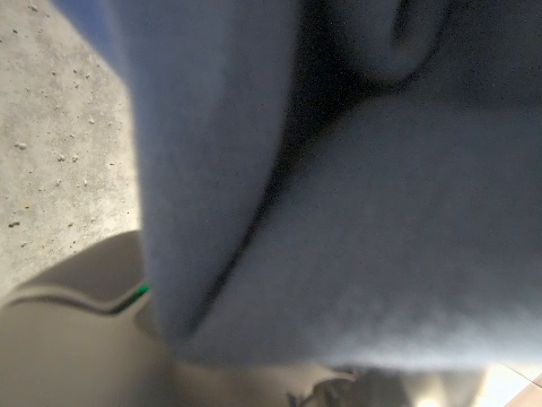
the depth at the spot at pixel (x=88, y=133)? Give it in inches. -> 14.8 in
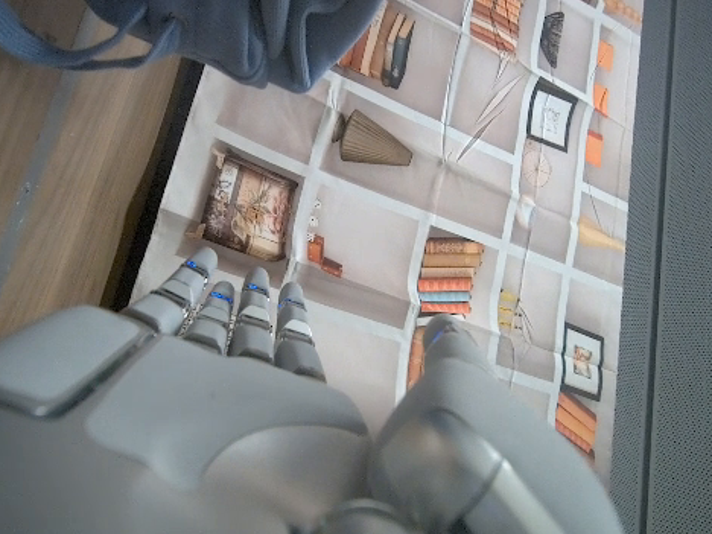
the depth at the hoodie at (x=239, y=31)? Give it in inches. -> 7.1 in
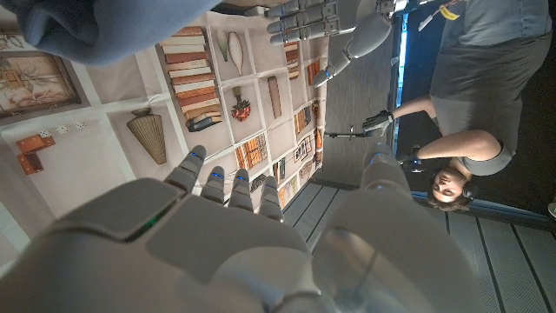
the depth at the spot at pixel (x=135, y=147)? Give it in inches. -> 18.7 in
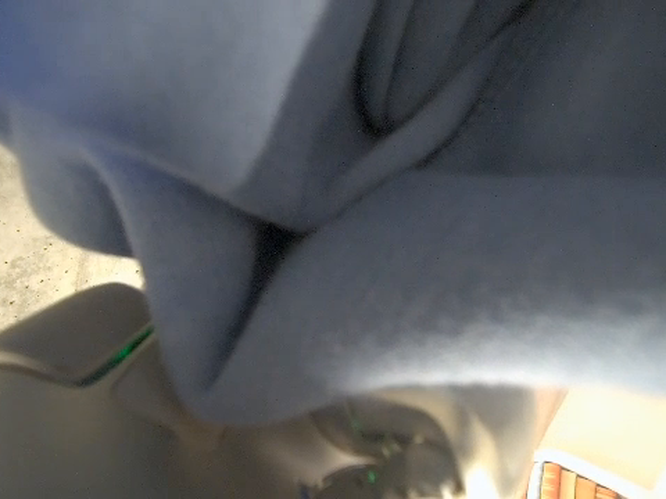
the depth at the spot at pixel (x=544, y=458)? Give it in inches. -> 15.9 in
